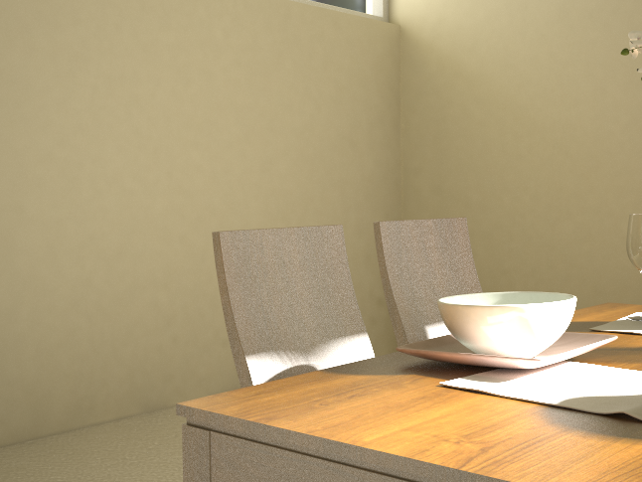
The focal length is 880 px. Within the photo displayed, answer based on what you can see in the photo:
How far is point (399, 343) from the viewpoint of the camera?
1964 mm

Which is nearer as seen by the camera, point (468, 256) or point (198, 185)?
point (468, 256)

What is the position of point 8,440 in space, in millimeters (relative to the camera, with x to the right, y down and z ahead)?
(-1359, 869, 3877)

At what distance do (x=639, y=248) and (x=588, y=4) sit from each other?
11.4ft

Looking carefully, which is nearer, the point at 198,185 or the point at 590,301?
the point at 198,185

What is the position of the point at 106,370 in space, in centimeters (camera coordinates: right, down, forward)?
(-102, 62, 424)

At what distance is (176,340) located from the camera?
4545mm

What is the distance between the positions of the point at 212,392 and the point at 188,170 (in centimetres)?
119

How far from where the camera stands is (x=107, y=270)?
4.23 metres

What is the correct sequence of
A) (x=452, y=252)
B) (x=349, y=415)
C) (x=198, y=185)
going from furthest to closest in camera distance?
(x=198, y=185) → (x=452, y=252) → (x=349, y=415)

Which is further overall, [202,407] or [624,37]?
[624,37]

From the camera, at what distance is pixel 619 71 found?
4867mm

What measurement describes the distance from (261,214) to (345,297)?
3.23m

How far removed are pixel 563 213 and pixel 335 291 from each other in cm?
367

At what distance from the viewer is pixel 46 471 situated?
3.51 m

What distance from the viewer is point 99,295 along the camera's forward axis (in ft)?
13.8

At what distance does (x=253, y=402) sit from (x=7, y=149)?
9.70 ft

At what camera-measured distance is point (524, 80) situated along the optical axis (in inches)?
207

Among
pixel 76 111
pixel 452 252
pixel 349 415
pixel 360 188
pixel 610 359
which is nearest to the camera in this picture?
pixel 349 415

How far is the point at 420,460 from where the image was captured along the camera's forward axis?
956 mm

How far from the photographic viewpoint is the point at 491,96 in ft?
17.8

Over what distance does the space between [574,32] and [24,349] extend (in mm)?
3427

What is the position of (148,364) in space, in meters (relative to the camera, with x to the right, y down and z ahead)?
(-0.86, 0.61, 4.42)
